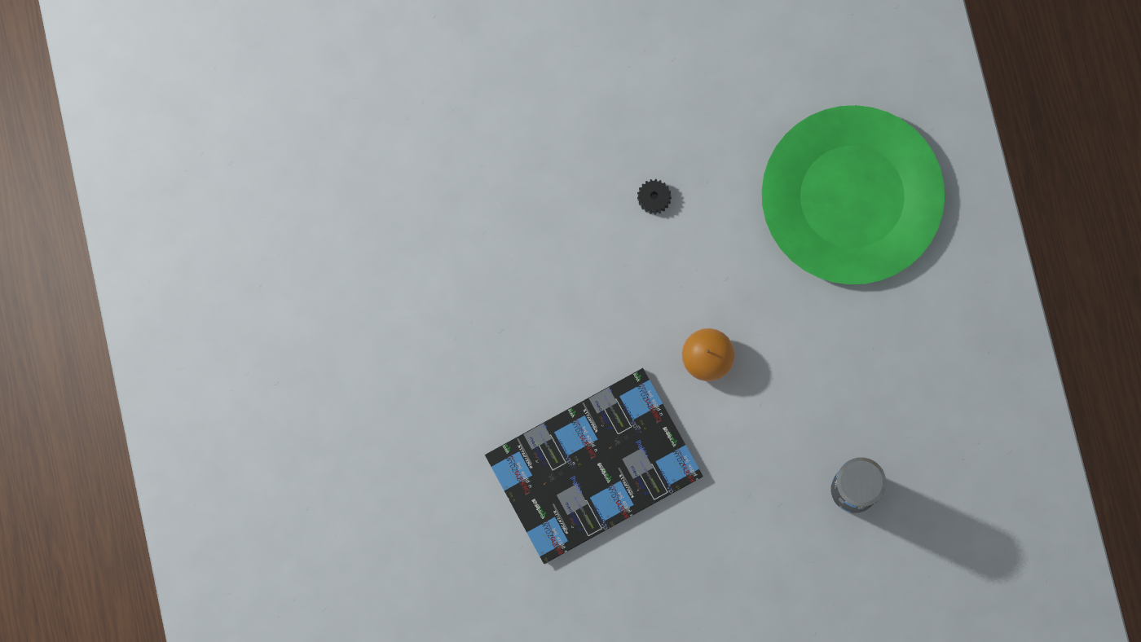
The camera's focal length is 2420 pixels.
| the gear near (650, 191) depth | 2.77 metres |
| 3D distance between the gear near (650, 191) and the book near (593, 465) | 0.32 metres |
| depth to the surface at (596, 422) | 2.74 metres |
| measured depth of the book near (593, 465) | 2.74 metres |
